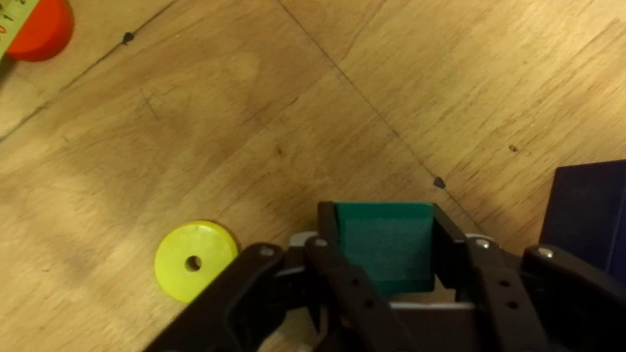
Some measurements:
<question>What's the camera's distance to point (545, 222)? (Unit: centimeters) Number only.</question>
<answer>18</answer>
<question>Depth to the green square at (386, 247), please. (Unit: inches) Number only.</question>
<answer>6</answer>
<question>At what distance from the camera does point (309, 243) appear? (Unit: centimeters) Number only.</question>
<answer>13</answer>
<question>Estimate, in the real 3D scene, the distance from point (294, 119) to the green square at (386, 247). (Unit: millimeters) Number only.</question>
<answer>75</answer>
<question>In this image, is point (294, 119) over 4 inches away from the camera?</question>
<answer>yep</answer>
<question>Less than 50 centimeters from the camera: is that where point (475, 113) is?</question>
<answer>yep</answer>
